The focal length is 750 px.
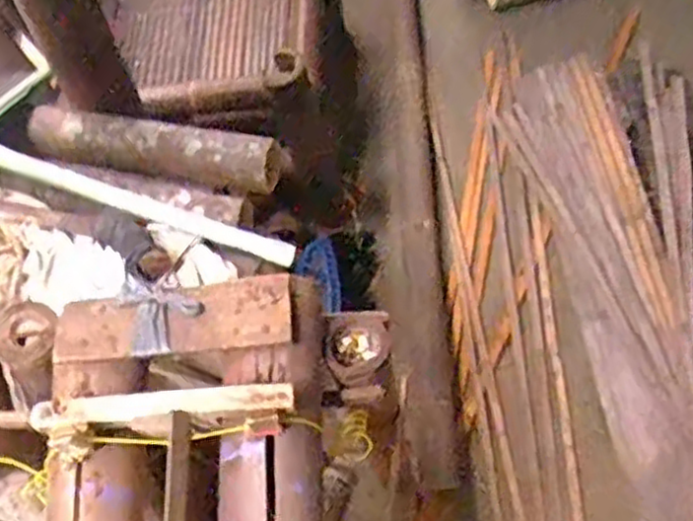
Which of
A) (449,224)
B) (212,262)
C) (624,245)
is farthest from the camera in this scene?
(449,224)

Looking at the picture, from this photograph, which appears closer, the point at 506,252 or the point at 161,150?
the point at 161,150

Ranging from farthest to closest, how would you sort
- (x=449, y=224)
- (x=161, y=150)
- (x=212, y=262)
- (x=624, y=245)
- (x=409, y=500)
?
(x=449, y=224) → (x=624, y=245) → (x=409, y=500) → (x=161, y=150) → (x=212, y=262)

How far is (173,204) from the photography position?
874 mm

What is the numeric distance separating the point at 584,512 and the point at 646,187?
0.686m

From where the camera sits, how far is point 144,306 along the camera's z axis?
574mm

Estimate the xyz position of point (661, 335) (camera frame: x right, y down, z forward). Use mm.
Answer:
(612, 146, 1484)

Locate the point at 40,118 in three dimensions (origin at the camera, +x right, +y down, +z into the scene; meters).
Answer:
(-0.402, -0.186, 0.978)

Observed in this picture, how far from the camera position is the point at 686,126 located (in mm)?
1493

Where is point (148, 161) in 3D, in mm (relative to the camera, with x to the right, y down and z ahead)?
(-255, -128, 963)

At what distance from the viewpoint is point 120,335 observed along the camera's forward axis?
568 mm

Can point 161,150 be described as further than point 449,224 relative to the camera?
No

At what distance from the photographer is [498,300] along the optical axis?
164.2 centimetres

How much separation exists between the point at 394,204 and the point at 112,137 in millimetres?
799

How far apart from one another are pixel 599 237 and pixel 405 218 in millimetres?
400

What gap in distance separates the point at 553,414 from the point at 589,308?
0.216 meters

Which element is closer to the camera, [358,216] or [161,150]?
[161,150]

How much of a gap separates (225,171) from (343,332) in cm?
38.9

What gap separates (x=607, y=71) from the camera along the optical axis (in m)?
1.739

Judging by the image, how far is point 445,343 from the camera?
1580mm

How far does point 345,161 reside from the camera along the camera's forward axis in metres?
1.607

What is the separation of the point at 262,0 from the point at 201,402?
1.218 metres

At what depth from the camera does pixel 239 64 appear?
60.68 inches
